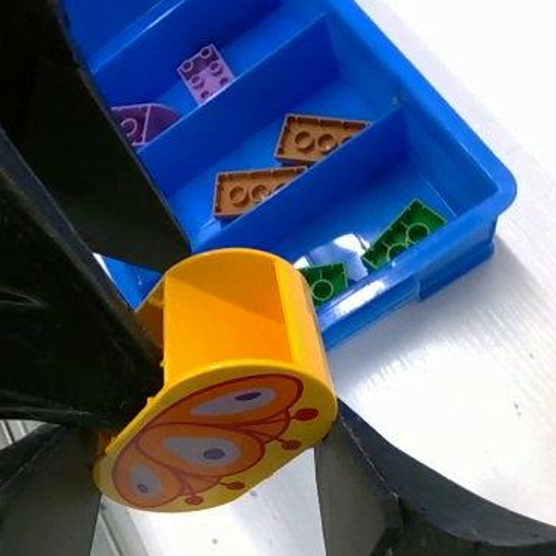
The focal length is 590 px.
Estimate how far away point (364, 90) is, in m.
0.375
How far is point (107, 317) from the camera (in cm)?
10.8
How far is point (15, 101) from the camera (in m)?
0.171
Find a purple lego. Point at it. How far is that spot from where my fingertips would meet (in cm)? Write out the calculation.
Where the fingertips would meet: pixel (209, 408), depth: about 14.9 cm
Purple lego: pixel (205, 72), depth: about 42.3 cm
Ahead = object depth - fingertip depth = 42.3 - 14.9 = 27.4 cm
Right of the fingertips: about -1.4 cm
Down from the fingertips: about -20.6 cm
Distance = sqrt(ahead^2 + right^2 + down^2) = sqrt(27.4^2 + (-1.4)^2 + (-20.6)^2) = 34.3 cm
